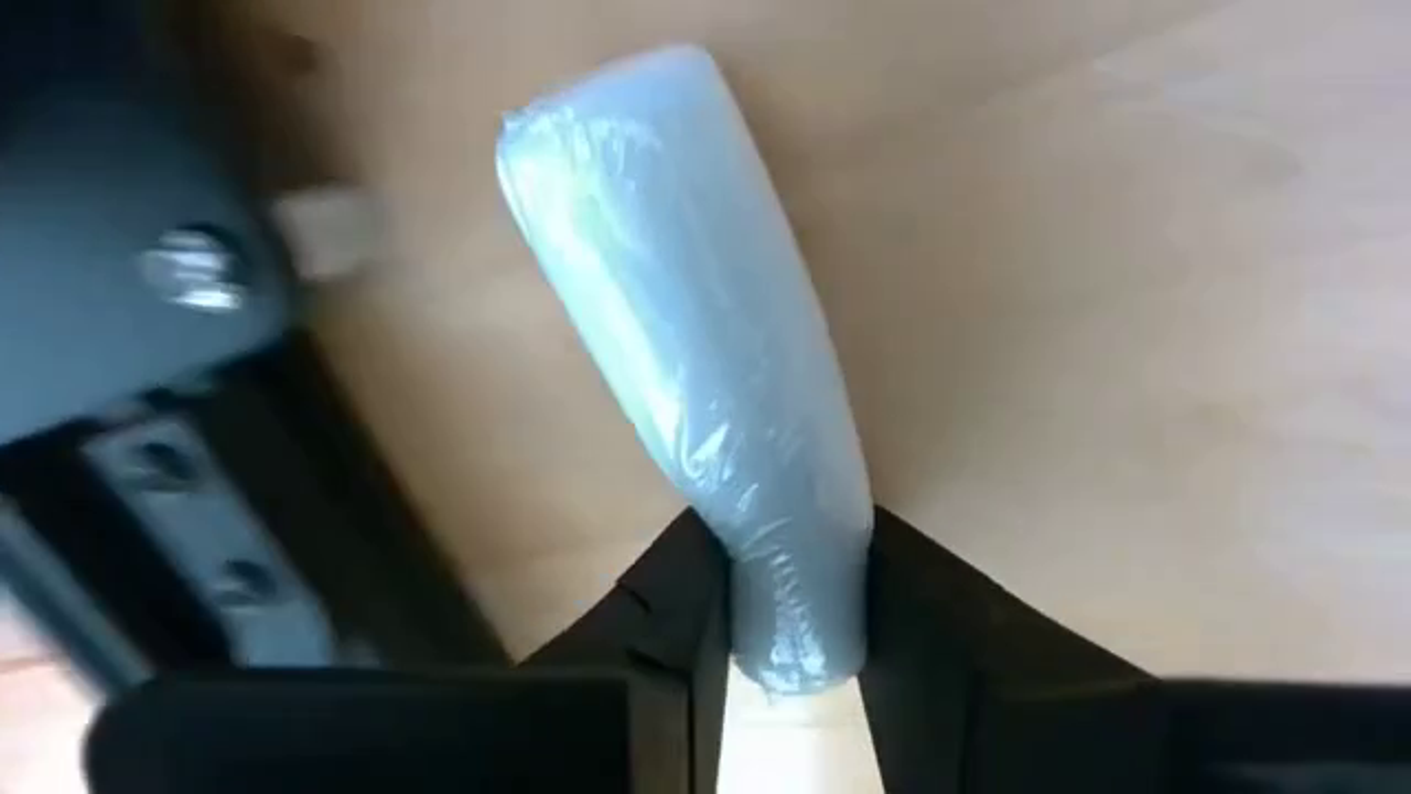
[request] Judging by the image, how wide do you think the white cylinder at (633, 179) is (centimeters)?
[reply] about 2.5 cm
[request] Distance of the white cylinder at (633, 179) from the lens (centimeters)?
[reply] about 7.6 cm
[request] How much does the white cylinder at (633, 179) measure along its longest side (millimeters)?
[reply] about 72 mm
